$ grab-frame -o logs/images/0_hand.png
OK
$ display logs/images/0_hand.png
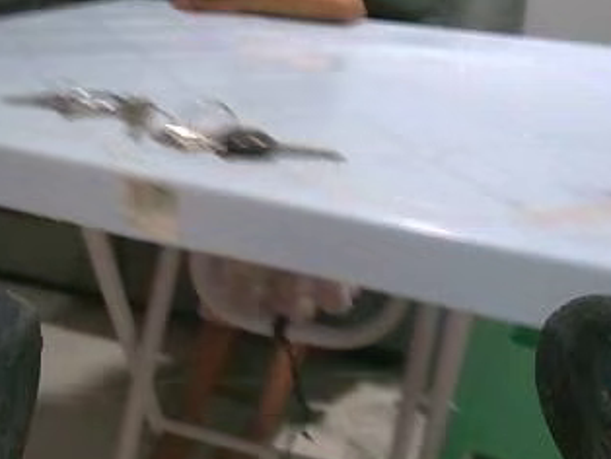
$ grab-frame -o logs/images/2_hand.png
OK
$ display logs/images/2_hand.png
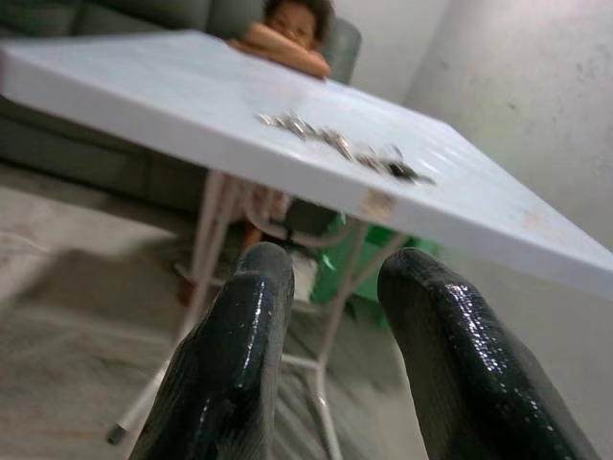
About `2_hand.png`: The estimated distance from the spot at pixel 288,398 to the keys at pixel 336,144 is 75.2 centimetres.
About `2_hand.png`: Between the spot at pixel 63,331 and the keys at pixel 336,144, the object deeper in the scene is the spot at pixel 63,331.
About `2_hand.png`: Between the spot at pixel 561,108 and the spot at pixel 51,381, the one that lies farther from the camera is the spot at pixel 561,108.
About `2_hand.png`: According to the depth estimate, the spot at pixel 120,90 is 37.0 centimetres from the camera.
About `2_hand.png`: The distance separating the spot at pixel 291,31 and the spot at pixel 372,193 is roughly 73.0 centimetres.
